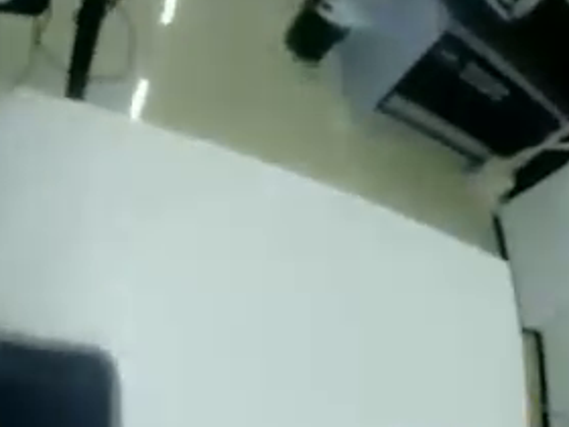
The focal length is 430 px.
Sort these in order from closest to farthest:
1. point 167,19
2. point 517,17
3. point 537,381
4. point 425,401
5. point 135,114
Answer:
point 425,401, point 135,114, point 167,19, point 537,381, point 517,17

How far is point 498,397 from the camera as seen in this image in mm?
561

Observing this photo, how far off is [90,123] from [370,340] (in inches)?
15.33

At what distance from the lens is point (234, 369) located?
37.0 centimetres

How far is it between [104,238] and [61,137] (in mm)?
121

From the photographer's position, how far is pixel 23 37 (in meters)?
1.22

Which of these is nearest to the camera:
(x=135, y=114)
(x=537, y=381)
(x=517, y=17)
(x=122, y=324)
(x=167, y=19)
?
(x=122, y=324)

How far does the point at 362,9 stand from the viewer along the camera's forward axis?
2022mm

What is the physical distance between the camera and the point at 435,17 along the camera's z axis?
160.5 centimetres

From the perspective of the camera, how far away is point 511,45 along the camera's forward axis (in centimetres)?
181.8

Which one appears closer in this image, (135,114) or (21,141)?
(21,141)

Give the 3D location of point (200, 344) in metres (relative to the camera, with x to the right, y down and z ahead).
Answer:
(-0.073, 0.116, 0.364)

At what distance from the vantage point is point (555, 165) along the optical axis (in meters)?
2.04

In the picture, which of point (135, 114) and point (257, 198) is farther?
point (135, 114)

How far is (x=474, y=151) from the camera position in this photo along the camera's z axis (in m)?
2.20

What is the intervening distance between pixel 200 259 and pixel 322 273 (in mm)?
144

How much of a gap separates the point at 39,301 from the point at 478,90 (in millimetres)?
2023

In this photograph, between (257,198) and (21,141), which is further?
(257,198)

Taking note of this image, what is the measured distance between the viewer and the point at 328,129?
1881mm

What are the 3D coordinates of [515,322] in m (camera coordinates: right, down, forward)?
(0.417, 0.177, 0.670)

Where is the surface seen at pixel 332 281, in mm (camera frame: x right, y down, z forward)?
(55, 75, 480)

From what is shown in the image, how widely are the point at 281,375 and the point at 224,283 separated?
0.342 ft

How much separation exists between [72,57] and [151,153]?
242 mm
